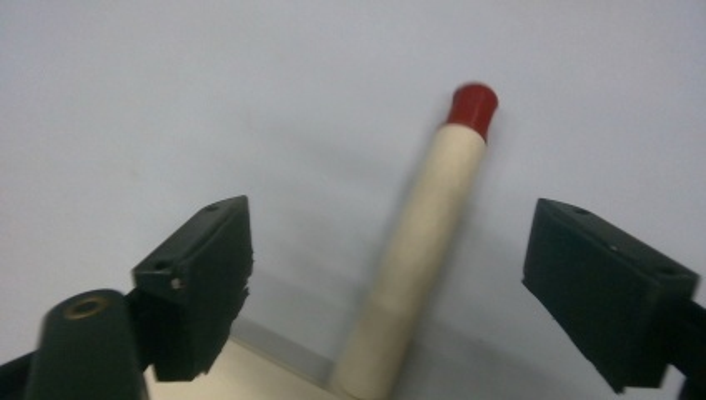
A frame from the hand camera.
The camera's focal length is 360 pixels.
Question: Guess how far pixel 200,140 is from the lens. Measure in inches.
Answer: About 7.3 inches

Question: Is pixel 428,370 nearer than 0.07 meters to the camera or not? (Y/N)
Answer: N

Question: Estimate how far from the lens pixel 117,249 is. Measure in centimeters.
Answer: About 16.0 centimeters

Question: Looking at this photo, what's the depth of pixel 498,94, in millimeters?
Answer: About 195 millimeters

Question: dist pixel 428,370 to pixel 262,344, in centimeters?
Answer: About 6.5 centimeters

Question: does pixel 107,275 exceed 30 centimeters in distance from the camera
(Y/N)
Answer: N

